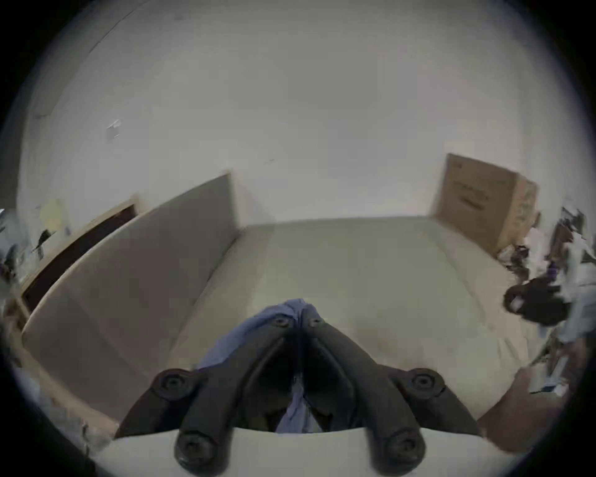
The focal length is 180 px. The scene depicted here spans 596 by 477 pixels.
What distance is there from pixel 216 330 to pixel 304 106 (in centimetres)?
111.8

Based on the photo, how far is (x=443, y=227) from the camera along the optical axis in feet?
3.094

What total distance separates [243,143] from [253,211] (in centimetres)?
42.9

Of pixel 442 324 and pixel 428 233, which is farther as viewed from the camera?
pixel 428 233

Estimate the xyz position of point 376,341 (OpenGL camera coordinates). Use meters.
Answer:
(0.212, -0.277, -0.399)

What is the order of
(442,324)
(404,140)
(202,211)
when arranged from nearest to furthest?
(442,324), (202,211), (404,140)

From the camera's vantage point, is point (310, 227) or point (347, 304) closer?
point (347, 304)

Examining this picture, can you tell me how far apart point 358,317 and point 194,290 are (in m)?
0.580

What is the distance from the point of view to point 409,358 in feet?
1.081

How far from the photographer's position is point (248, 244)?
3.113 ft

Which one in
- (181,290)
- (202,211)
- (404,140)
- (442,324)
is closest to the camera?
(442,324)

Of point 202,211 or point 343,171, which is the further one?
point 343,171

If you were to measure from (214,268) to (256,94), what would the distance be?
0.966 m

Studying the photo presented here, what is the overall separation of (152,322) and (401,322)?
2.337ft

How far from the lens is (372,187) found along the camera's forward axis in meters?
1.033

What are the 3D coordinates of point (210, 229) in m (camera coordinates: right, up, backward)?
(-0.399, 0.043, -0.738)

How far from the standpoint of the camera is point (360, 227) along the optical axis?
3.350 ft

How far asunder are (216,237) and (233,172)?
0.442 meters

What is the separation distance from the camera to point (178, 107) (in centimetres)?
74.5

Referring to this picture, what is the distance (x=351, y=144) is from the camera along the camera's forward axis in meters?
0.910

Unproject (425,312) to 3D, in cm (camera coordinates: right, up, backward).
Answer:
(41.2, -23.6, -44.3)

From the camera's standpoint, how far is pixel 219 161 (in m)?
0.945

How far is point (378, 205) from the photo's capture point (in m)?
1.088
